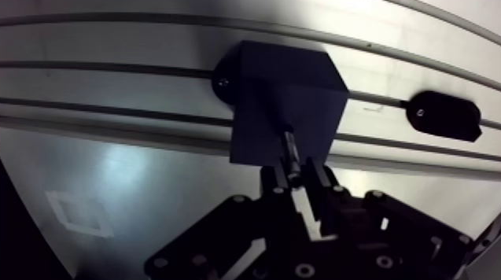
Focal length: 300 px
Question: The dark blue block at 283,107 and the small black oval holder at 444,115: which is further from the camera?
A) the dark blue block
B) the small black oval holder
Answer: B) the small black oval holder

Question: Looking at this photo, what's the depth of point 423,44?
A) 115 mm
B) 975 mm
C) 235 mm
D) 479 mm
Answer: C) 235 mm

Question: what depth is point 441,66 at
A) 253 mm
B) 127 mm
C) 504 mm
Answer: A) 253 mm

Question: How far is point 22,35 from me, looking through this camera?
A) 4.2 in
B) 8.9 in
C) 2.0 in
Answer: B) 8.9 in

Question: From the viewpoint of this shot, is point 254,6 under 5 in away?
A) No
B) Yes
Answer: A) No

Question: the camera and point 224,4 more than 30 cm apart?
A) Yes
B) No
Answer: B) No

